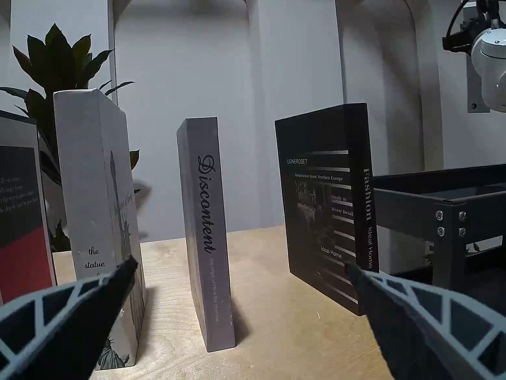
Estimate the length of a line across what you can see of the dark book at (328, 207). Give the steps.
Actual size ≈ 24.6 cm
Opposite edges: (320, 110), (336, 301)
Size in the image = √((336 − 320)² + (301 − 110)²) = 192 px
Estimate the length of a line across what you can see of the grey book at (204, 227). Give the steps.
Actual size ≈ 23.8 cm
Opposite edges: (196, 118), (215, 350)
Size in the image = √((215 − 196)² + (350 − 118)²) = 233 px
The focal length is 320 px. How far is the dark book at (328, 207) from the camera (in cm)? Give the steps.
Distance from the camera = focal length × actual size ÷ size in the image = 320 × 24.6 ÷ 192 = 41.0 cm
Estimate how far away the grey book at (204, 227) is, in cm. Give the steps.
Distance from the camera = focal length × actual size ÷ size in the image = 320 × 23.8 ÷ 233 = 32.7 cm
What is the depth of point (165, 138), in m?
1.794
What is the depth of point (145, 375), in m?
0.286
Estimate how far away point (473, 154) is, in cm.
215.1
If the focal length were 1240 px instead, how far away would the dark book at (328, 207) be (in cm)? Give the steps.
Distance from the camera = focal length × actual size ÷ size in the image = 1240 × 24.6 ÷ 192 = 158.9 cm
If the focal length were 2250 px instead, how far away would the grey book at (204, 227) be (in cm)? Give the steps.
Distance from the camera = focal length × actual size ÷ size in the image = 2250 × 23.8 ÷ 233 = 229.8 cm
